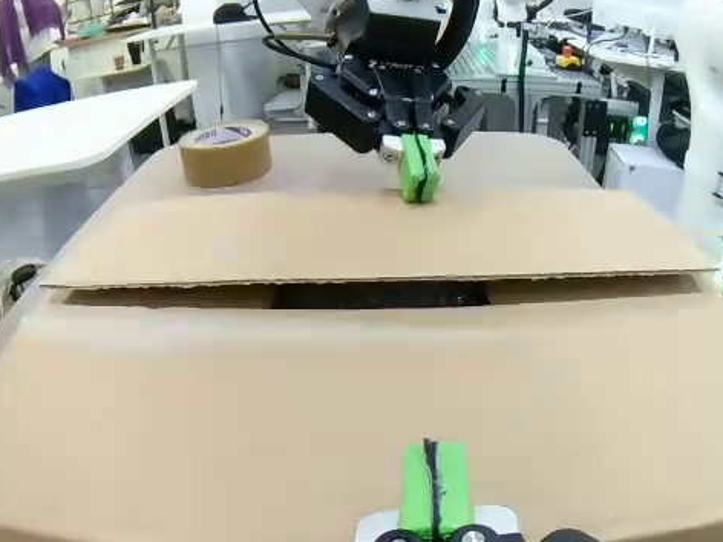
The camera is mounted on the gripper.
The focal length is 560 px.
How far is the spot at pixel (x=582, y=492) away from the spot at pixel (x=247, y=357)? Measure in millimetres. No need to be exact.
126 mm
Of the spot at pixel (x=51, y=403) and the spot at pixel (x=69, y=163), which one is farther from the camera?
the spot at pixel (x=69, y=163)
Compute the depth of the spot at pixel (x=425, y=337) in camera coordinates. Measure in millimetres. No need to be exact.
212 mm
